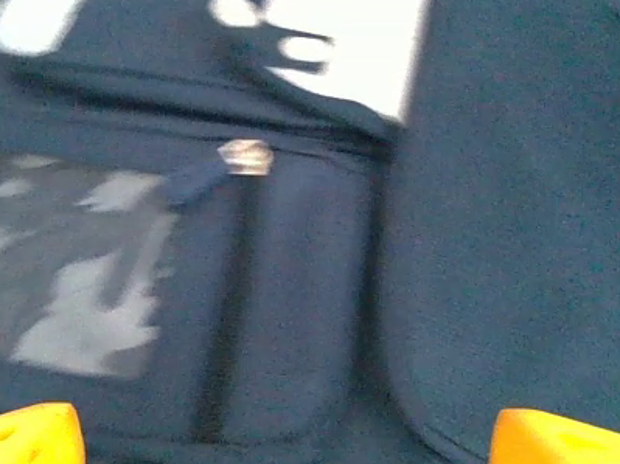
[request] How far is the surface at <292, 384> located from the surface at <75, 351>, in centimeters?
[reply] 7.2 cm
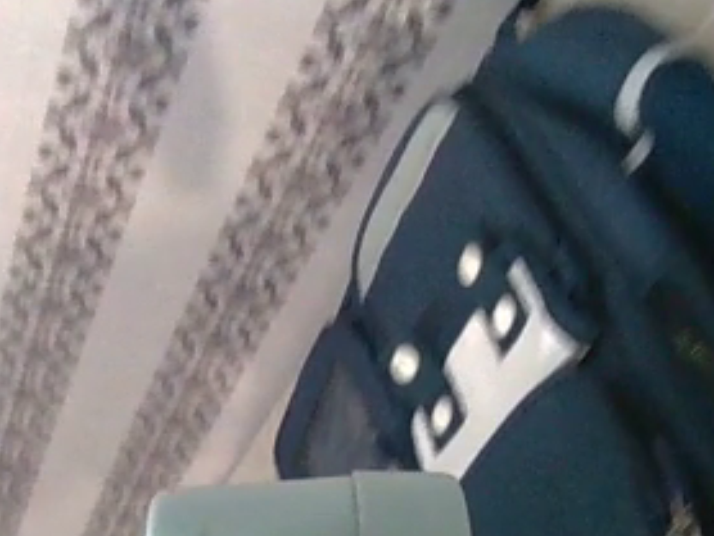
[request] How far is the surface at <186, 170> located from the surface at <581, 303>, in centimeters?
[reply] 35.9 cm
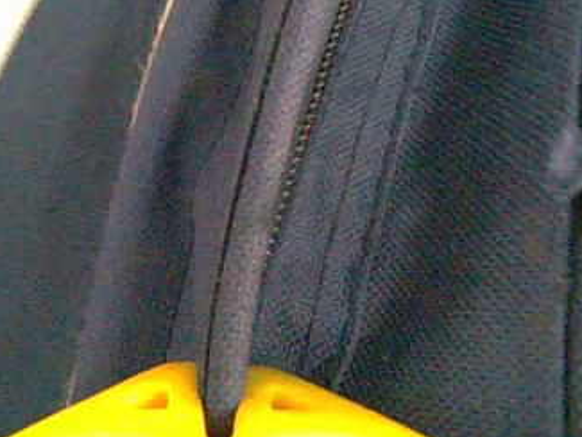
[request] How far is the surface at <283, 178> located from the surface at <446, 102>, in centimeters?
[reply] 3.4 cm
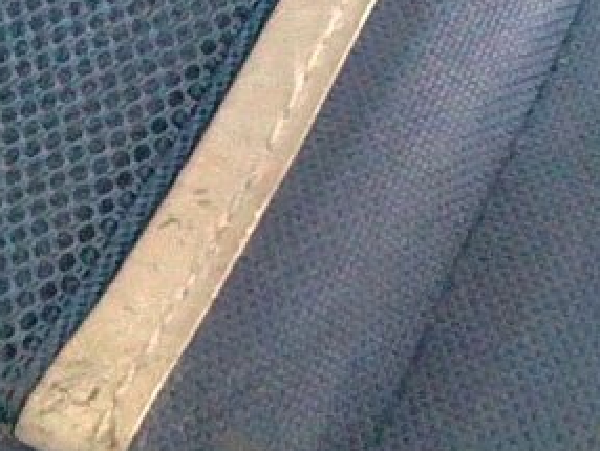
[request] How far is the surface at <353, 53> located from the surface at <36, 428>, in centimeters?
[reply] 4.9 cm
